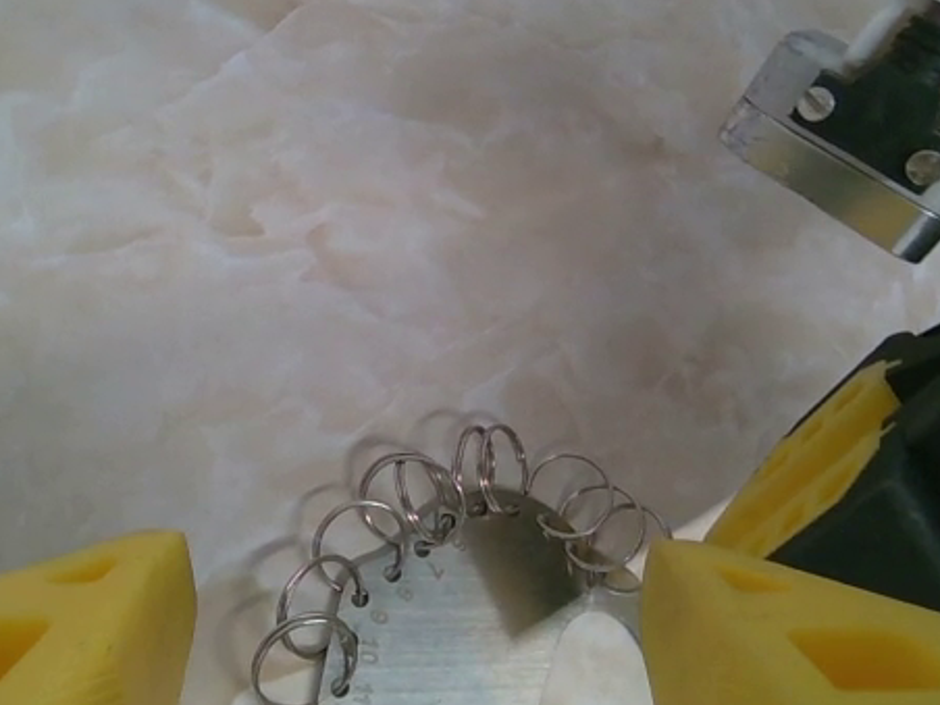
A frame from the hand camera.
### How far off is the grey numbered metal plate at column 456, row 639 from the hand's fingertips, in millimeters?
That's about 115 mm.

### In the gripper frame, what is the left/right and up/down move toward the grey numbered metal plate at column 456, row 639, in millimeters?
Go 9 mm to the right and 92 mm down.

